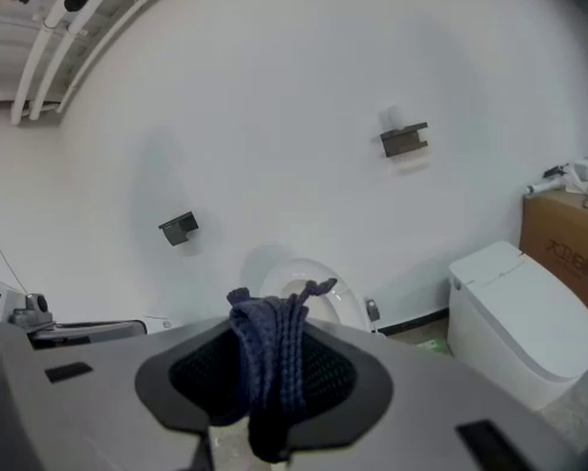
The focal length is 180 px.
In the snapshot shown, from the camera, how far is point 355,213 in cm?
78.3

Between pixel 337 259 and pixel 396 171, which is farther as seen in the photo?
pixel 337 259

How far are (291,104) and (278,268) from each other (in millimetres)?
657

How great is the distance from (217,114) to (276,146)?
1.048ft

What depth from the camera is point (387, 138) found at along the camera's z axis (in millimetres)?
644

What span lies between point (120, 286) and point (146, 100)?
5.041 feet

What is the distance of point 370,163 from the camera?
0.71 metres

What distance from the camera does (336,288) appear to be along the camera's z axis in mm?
534

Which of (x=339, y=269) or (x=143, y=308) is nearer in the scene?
(x=339, y=269)

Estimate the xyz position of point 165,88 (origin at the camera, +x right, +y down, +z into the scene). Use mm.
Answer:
(-640, -775, 622)

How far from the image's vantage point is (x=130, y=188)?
0.82 metres

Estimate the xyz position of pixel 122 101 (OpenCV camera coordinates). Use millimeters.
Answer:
(-1013, -832, 633)

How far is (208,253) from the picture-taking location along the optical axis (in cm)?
92.3

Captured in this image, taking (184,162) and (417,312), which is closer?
(184,162)

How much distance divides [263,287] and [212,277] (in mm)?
546

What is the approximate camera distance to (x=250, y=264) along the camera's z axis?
3.007ft

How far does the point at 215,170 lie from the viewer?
765 millimetres

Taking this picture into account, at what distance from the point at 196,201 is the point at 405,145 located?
1001mm

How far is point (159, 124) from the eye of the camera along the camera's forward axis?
691 mm

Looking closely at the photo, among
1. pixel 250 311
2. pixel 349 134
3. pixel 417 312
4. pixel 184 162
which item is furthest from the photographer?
pixel 417 312

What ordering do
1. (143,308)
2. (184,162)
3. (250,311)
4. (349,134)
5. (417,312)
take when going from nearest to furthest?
(250,311), (349,134), (184,162), (417,312), (143,308)

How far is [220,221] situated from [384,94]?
0.94 meters

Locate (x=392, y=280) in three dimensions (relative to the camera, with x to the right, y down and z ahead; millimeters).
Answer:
(509, 227, 876)
